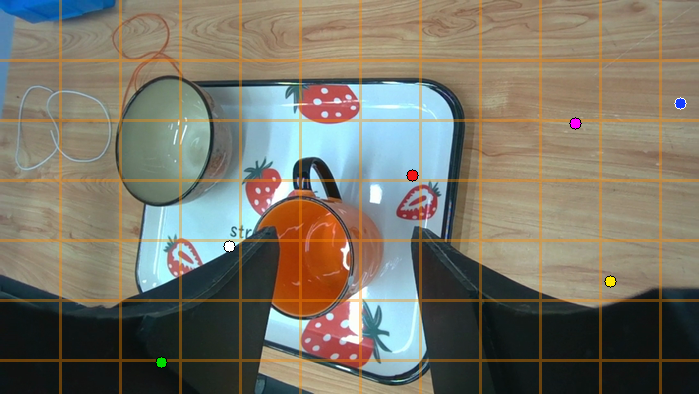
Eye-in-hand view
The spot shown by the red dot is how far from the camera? ~31.8 centimetres
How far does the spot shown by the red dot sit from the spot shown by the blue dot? ~19.9 centimetres
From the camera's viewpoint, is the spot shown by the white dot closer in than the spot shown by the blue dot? No
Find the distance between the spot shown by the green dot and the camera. ~5.8 centimetres
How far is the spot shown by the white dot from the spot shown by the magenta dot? ~34.8 centimetres
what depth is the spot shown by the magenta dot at ~27.7 centimetres
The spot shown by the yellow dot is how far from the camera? ~26.2 centimetres
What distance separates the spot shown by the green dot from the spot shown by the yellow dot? ~30.9 centimetres
